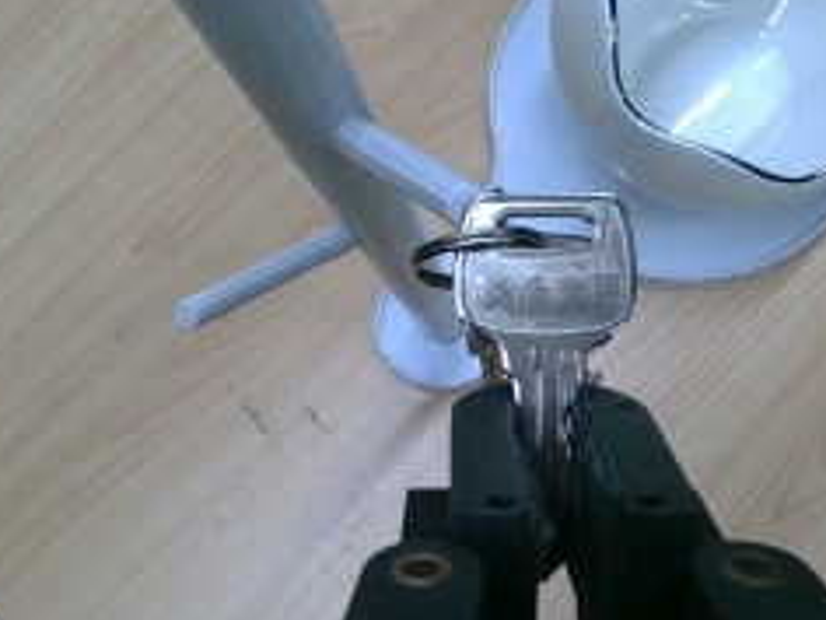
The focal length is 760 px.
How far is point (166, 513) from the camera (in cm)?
33.7
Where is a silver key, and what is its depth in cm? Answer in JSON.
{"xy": [544, 299], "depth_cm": 9.8}
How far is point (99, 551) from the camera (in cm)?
33.7
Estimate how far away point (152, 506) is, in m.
0.338
